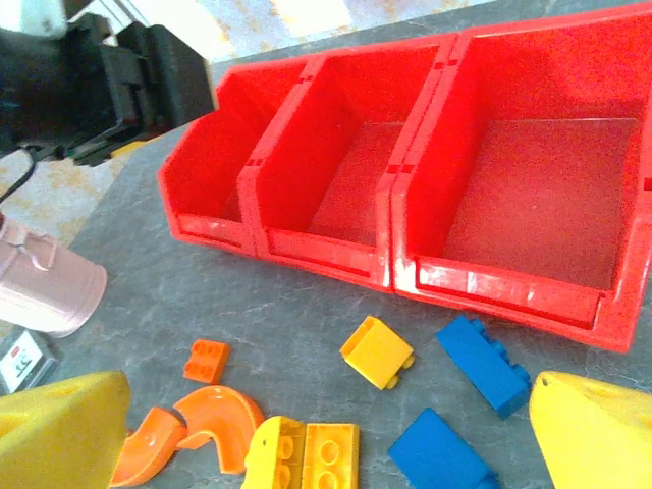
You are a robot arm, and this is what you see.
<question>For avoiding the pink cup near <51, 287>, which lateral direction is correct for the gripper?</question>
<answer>Right.</answer>
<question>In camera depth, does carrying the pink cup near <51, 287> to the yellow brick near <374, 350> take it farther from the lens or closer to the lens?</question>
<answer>Closer.</answer>
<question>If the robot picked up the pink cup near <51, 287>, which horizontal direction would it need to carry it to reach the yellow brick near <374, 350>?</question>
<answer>Right.</answer>
